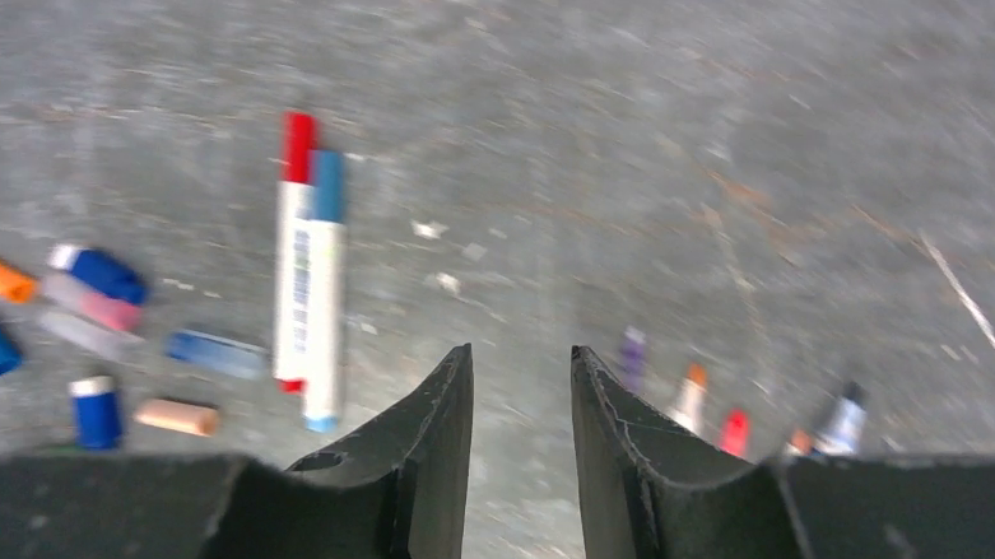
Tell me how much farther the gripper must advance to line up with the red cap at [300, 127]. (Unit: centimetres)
12.8 centimetres.
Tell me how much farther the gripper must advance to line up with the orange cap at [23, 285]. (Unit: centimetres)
8.3 centimetres.
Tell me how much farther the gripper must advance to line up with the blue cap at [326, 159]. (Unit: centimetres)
11.6 centimetres.
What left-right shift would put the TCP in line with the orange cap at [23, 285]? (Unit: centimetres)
23.5 centimetres to the left.
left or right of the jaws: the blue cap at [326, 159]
Left.
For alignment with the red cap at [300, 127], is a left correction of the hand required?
Yes.
